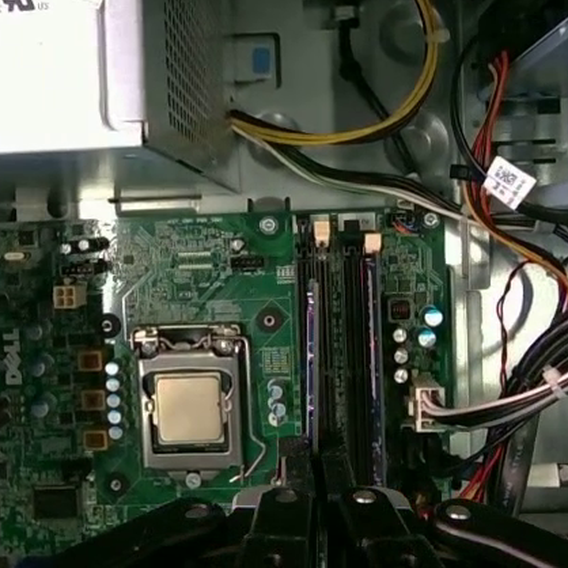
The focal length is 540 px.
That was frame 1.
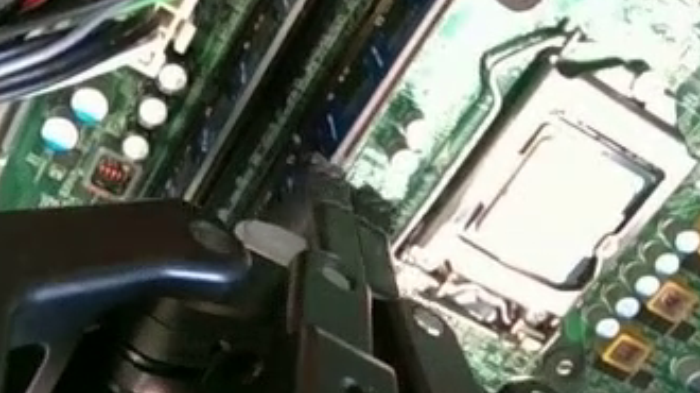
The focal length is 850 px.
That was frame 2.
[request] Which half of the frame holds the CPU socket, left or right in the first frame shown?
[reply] left
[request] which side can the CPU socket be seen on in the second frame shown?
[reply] right
